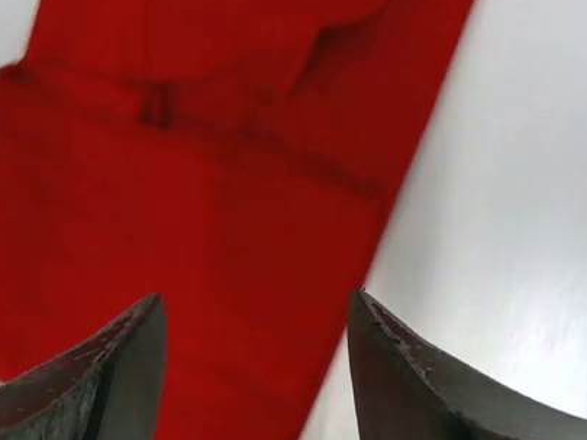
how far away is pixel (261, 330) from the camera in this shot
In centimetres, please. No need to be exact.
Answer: 28 centimetres
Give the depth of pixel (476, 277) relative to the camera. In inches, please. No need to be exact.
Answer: 10 inches
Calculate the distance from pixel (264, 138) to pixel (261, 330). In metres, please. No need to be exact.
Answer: 0.10 metres
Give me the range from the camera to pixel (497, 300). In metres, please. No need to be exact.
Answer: 0.26 metres
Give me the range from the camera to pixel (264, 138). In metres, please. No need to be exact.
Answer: 0.28 metres
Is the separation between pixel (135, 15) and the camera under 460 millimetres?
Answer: Yes
